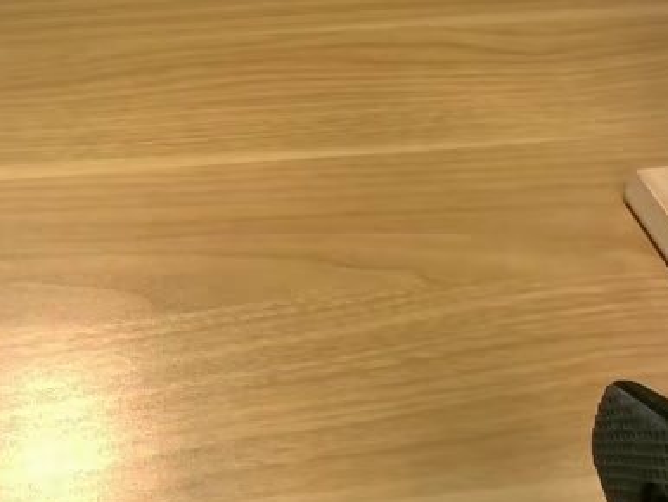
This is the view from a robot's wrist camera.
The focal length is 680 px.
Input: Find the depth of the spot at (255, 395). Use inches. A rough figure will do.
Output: Close to 9 in.
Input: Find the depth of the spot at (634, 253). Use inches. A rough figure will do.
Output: Close to 11 in.
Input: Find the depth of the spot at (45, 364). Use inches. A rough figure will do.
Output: Close to 9 in.
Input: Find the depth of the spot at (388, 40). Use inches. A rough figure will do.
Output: Close to 15 in.
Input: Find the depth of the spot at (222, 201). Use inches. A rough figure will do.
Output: Close to 11 in.
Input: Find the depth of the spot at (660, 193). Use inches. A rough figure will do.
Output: Close to 11 in.
